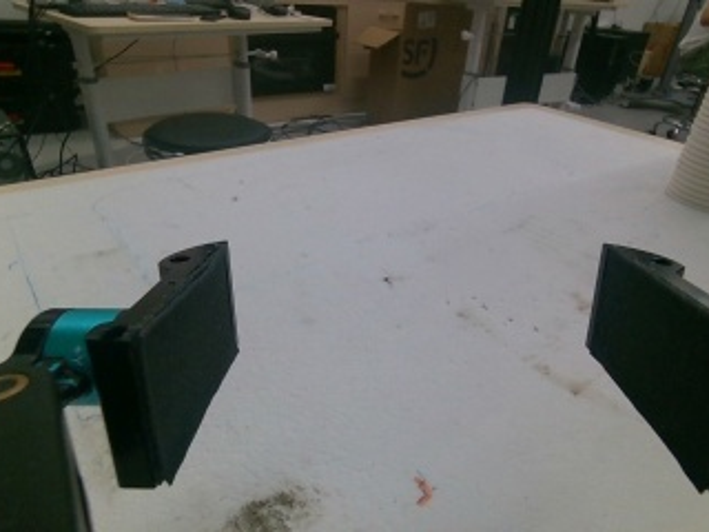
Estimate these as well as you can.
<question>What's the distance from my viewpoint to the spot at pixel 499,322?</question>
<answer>0.26 m</answer>
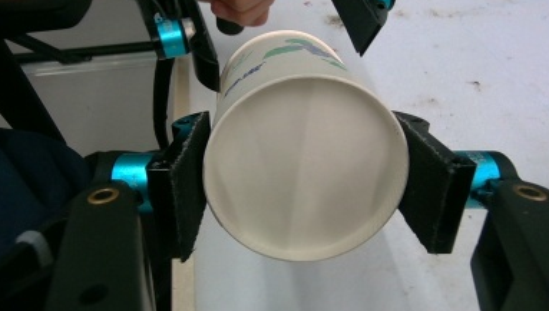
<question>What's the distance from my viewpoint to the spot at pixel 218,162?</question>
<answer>0.08 m</answer>
